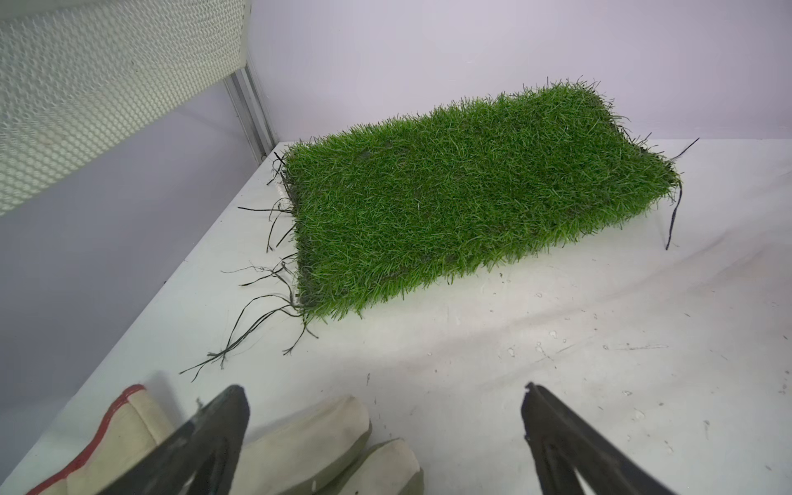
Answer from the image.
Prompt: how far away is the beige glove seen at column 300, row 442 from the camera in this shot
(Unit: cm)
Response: about 13.9 centimeters

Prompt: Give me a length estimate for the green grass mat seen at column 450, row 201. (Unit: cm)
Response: about 33.4 centimeters

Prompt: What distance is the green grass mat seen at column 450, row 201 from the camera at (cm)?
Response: about 24.8 centimeters

